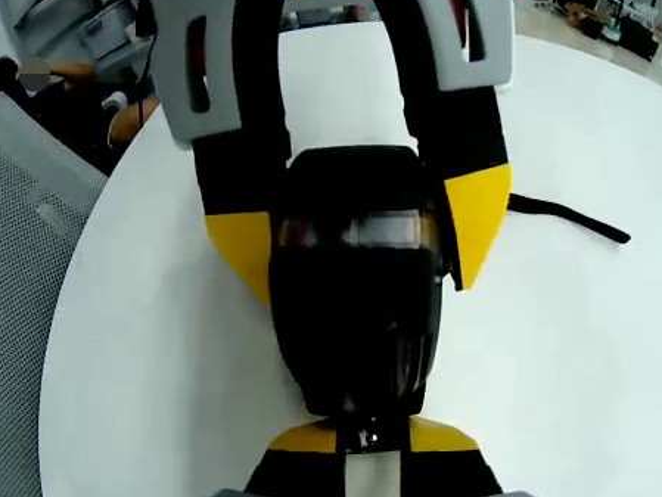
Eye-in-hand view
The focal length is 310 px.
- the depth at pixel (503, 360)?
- Somewhere near 12.1 centimeters.
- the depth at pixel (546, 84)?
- Somewhere near 24.0 centimeters.
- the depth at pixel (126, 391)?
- Somewhere near 14.2 centimeters.
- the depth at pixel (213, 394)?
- Somewhere near 13.6 centimeters.
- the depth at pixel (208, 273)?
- Somewhere near 17.3 centimeters.
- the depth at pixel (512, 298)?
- Somewhere near 13.6 centimeters.
